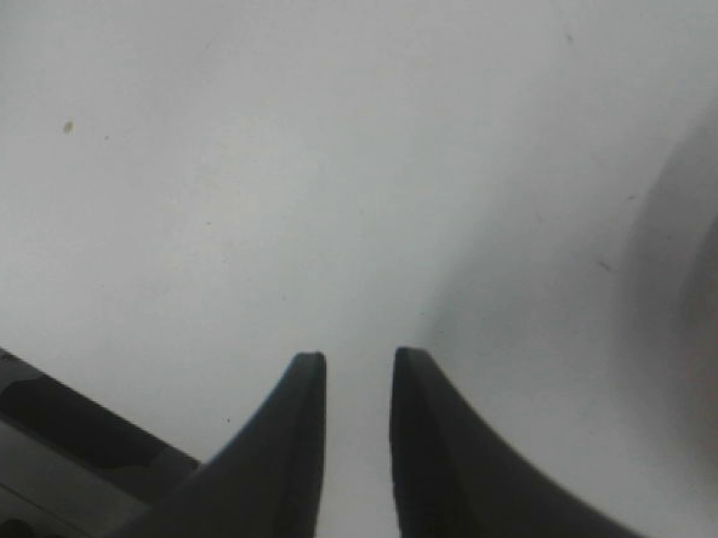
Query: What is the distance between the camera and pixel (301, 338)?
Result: 9.3 inches.
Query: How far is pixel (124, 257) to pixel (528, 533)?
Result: 8.2 inches.
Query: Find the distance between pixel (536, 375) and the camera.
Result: 9.1 inches.
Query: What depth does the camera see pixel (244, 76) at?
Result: 9.0 inches.
